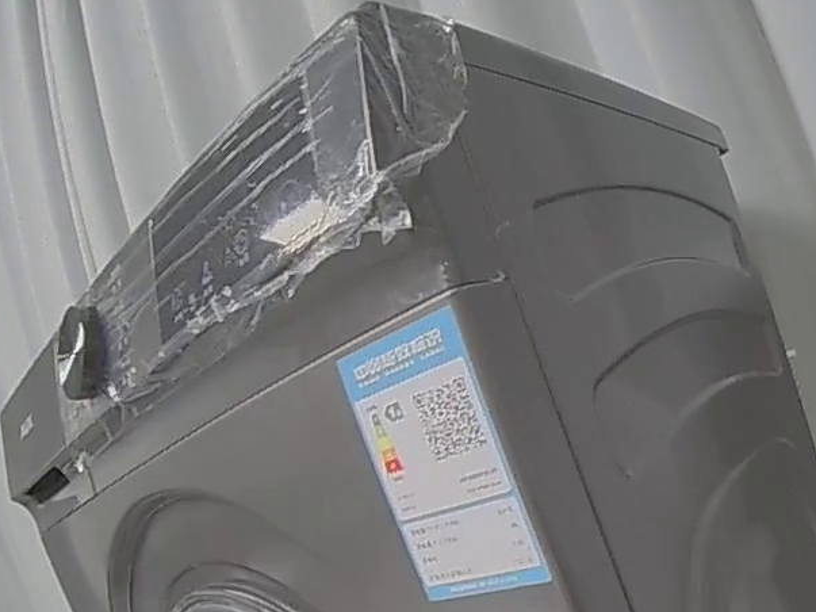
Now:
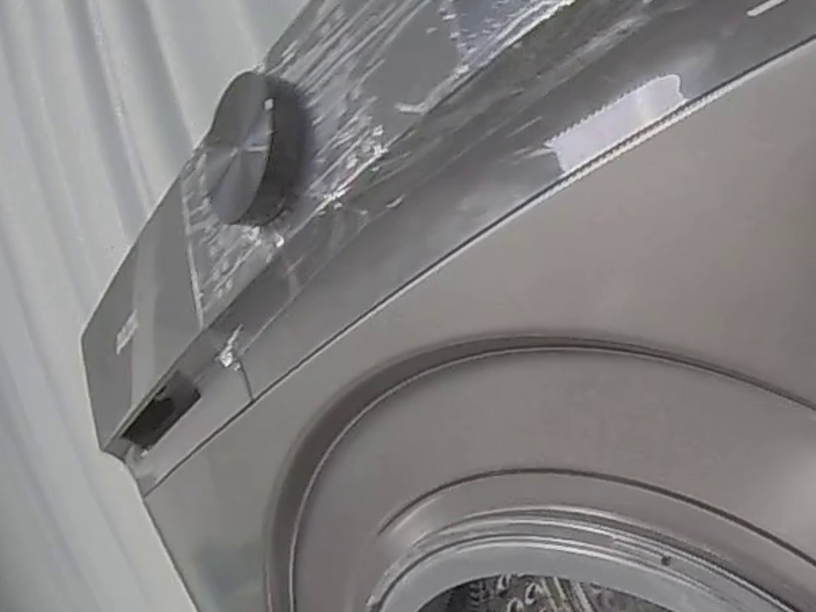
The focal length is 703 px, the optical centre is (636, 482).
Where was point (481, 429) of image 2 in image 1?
[206, 537]
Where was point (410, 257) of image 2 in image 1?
[158, 440]
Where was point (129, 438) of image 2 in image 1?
[29, 495]
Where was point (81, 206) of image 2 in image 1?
[27, 233]
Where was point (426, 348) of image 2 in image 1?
[171, 490]
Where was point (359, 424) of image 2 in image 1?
[152, 520]
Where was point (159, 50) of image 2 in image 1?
[98, 105]
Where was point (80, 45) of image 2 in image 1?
[33, 83]
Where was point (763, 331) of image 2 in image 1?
[296, 517]
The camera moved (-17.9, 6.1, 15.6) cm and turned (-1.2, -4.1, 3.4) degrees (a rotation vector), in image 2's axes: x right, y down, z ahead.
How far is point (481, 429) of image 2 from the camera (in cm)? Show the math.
Same point in image 1: (206, 537)
Lens distortion: too large to triangulate
Estimated depth ≈ 26.0 cm
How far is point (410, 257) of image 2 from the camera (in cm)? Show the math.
Same point in image 1: (158, 440)
Lens distortion: too large to triangulate
Estimated depth ≈ 23.0 cm
